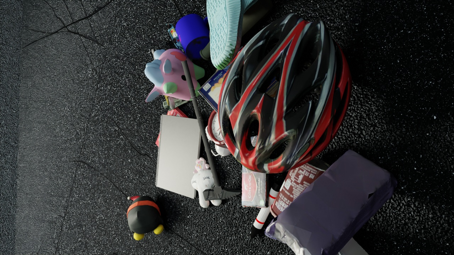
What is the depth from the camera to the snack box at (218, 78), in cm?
70.2
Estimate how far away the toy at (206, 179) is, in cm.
80.6
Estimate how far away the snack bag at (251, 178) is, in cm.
69.6
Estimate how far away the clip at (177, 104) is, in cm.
90.3
